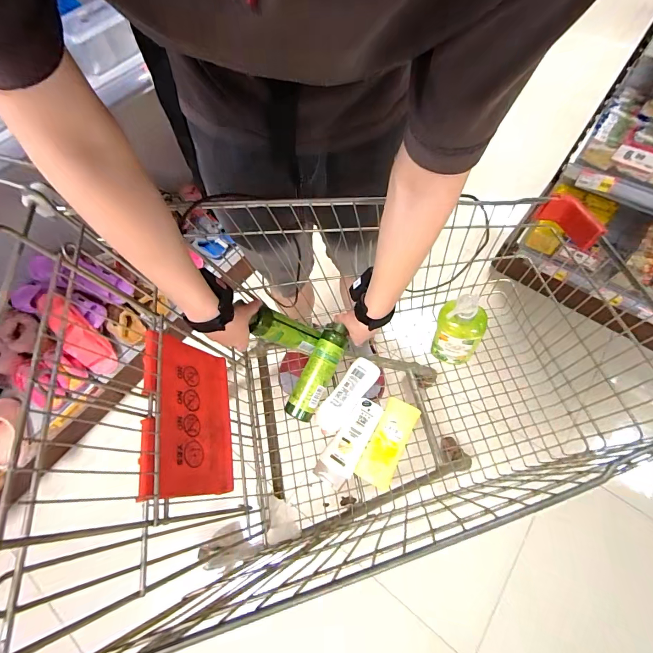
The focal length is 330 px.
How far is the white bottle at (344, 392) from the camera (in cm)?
69.1
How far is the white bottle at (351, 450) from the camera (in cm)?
65.5
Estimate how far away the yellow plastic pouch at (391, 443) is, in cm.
63.4
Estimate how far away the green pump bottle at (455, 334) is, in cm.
61.5
